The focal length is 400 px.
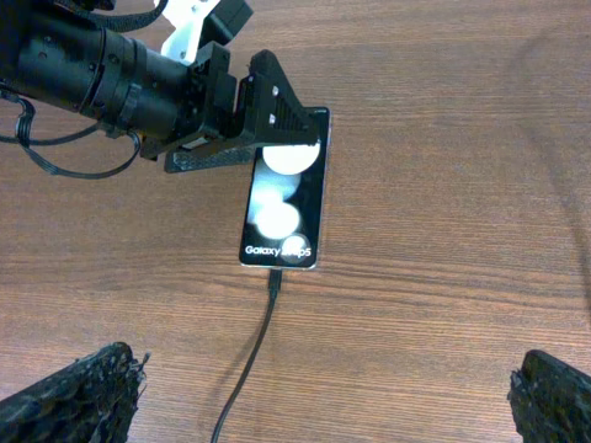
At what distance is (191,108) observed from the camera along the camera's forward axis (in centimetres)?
26.4

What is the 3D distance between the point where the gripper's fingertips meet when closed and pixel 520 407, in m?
0.047

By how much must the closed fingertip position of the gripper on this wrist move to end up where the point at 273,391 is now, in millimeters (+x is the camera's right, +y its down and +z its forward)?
(-25, 101, 226)

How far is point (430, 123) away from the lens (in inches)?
14.77

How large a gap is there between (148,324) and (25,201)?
8.19 inches

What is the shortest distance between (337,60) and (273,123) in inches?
7.68

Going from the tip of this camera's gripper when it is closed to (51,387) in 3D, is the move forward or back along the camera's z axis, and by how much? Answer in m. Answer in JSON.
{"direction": "back", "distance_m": 0.021}

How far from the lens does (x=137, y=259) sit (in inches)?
15.39

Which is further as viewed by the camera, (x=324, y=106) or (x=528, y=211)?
(x=324, y=106)

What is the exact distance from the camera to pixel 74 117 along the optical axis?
476 millimetres

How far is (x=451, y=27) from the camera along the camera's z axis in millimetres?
410

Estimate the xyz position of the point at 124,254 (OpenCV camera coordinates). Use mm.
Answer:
(-161, 31, 396)

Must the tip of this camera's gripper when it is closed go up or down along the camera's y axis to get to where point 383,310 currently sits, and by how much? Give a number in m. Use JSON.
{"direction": "down", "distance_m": 0.039}

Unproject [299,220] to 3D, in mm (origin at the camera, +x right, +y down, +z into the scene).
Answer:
(5, -1, 362)

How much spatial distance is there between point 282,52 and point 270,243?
224 mm

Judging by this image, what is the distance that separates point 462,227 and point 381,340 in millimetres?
119

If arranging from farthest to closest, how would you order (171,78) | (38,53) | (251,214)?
(251,214)
(171,78)
(38,53)

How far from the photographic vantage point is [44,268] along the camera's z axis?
0.409m

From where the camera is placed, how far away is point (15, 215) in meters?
0.441

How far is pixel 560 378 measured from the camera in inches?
2.94

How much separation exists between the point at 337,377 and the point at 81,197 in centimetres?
31.6

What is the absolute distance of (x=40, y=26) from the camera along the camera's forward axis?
20.4cm

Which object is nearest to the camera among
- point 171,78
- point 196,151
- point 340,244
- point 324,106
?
point 171,78

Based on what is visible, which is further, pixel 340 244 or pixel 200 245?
pixel 200 245

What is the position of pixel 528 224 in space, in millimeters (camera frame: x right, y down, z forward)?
(198, 3, 322)

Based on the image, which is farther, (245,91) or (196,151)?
(196,151)

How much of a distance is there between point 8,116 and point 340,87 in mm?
394
